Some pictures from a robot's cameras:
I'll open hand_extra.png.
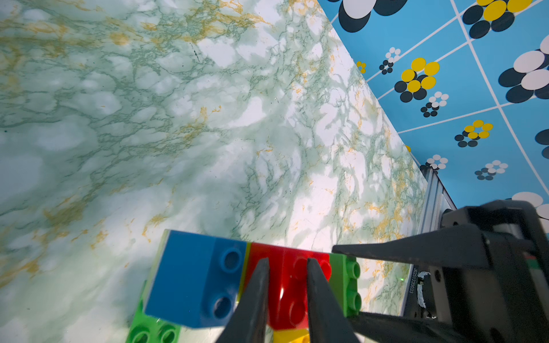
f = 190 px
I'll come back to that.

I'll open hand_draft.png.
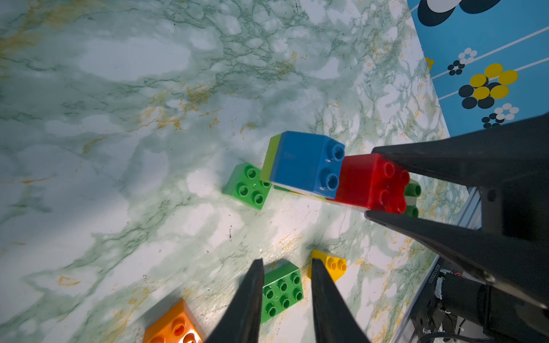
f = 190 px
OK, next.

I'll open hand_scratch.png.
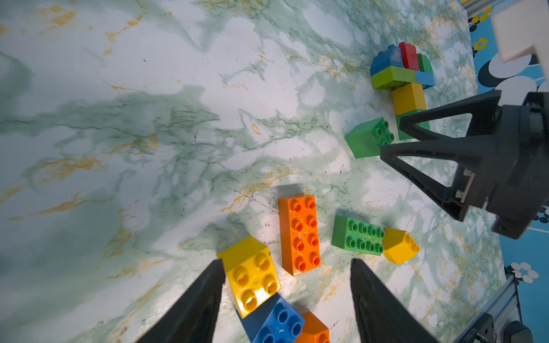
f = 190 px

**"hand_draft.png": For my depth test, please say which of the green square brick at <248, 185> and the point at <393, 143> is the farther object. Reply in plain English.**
Seen from the camera, of the green square brick at <248, 185> and the point at <393, 143> the further one is the point at <393, 143>.

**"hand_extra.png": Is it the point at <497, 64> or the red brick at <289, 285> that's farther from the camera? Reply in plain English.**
Between the point at <497, 64> and the red brick at <289, 285>, the greater distance from the camera belongs to the point at <497, 64>.

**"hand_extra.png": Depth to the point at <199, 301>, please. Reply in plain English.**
The distance between the lens and the point at <199, 301> is 7.8 cm.

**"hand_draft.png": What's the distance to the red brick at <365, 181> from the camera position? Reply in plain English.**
In camera coordinates, the red brick at <365, 181> has a depth of 11.7 cm.

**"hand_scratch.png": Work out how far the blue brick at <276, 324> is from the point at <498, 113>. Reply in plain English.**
The distance of the blue brick at <276, 324> from the point at <498, 113> is about 24.4 cm.

